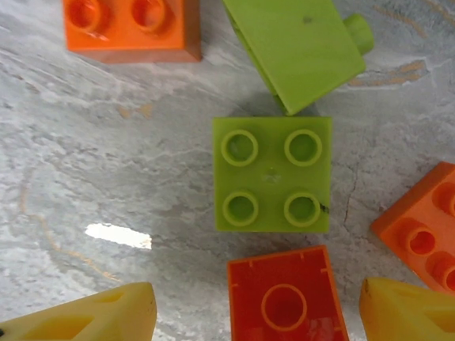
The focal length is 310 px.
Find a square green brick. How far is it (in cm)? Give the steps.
Position in the image: (271, 173)
Opposite edges: (214, 174), (330, 174)
Span in the image = 330 - 214 = 116 px
Actual span ≈ 3.1 cm
Distance = focal length × actual span / span in the image = 310 × 3.1 / 116 = 8.3 cm
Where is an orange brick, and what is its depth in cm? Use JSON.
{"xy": [443, 225], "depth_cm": 9.2}
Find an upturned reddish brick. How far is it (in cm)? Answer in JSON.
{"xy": [289, 308], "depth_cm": 8.8}
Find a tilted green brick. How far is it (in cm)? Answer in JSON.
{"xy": [294, 43], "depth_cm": 6.5}
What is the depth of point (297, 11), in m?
0.06
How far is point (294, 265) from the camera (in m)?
0.09
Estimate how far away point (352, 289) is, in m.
0.11
